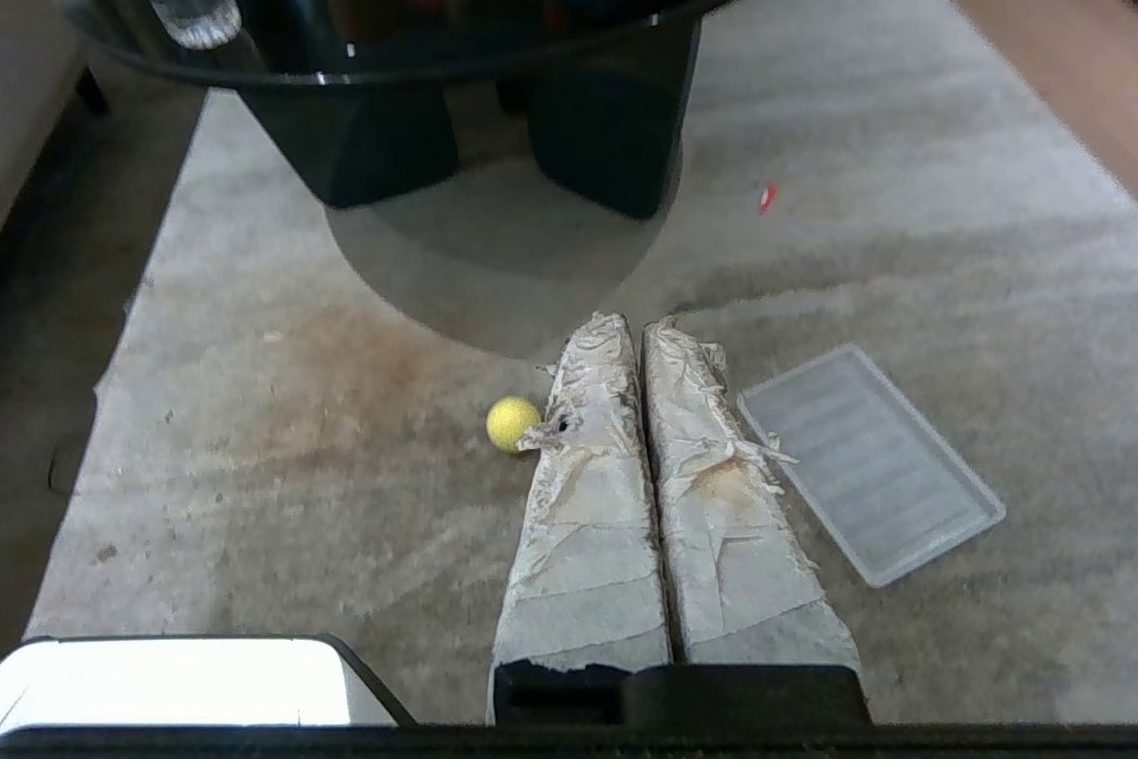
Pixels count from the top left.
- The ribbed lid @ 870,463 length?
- 27.3 centimetres
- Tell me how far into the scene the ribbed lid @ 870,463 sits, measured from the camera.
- 80.1 centimetres
